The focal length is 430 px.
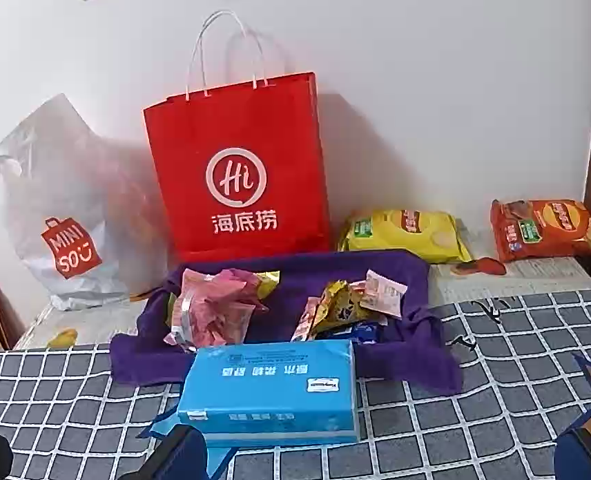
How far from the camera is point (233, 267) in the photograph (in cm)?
61.8

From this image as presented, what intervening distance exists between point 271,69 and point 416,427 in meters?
0.52

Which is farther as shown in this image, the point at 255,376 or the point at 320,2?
the point at 320,2

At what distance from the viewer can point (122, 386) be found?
45.6cm

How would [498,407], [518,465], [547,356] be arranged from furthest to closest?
[547,356], [498,407], [518,465]

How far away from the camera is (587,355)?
378 mm

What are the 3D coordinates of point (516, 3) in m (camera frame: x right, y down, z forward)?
(0.302, -0.374, 0.511)

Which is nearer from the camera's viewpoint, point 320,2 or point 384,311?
point 384,311

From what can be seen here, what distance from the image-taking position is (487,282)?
0.54m

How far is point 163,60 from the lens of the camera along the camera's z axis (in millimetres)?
598

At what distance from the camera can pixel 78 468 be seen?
13.87 inches

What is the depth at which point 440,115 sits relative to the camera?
0.62 meters

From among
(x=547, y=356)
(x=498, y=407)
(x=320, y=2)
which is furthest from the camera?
(x=320, y=2)

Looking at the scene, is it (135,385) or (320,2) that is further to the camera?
(320,2)

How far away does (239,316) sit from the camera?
1.530 feet

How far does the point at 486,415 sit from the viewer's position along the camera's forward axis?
339 millimetres

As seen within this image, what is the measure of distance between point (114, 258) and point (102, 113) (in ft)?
0.80

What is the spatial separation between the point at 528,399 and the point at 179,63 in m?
0.64

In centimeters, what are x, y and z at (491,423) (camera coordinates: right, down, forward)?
(17.5, 16.4, 32.9)

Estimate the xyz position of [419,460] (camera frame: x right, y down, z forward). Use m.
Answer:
(0.101, 0.186, 0.315)

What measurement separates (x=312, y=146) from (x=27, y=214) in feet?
1.42

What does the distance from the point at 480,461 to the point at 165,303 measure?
0.43 meters

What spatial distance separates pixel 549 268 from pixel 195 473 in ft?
2.00
